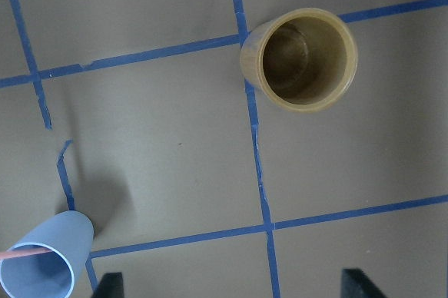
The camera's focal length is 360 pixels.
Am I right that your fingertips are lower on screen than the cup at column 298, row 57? yes
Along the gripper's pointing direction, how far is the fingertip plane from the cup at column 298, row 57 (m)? 0.251
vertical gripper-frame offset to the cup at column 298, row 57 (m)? up: 0.132
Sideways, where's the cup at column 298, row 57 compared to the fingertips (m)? right: 0.092
